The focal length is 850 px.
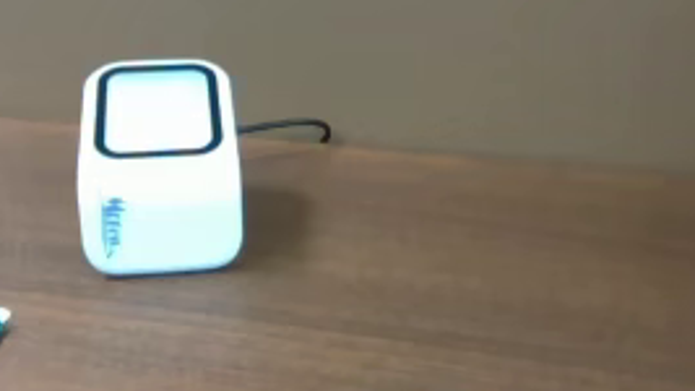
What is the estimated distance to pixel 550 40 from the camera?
59.0cm

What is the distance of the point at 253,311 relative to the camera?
446 millimetres

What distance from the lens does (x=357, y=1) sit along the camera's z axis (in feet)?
1.952

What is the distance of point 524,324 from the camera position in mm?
442

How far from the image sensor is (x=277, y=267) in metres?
0.483

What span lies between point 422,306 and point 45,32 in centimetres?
37.8

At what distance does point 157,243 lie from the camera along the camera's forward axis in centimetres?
46.6

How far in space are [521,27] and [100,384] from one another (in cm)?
36.8

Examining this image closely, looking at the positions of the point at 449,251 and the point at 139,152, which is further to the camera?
the point at 449,251

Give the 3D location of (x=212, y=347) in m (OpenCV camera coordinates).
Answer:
(-0.067, 0.075, 0.418)

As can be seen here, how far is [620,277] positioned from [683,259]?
1.90 inches

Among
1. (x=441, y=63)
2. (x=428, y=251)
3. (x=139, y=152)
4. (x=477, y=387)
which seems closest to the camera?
(x=477, y=387)

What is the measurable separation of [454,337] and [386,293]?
0.050 m

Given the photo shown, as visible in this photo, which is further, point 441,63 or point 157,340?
point 441,63

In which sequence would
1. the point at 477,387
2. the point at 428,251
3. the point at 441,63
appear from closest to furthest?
the point at 477,387, the point at 428,251, the point at 441,63

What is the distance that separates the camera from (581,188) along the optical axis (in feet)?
1.910

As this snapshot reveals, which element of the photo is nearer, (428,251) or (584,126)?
(428,251)

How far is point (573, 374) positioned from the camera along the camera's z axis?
0.409 m

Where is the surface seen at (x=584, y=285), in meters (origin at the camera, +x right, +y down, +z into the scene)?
(0.132, 0.050, 0.476)

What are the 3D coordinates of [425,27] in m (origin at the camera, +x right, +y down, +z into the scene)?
(0.055, -0.119, 0.597)

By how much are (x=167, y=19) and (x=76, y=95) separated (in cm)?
10.4

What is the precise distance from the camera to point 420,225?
53.1 cm

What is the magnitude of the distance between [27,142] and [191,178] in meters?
0.235
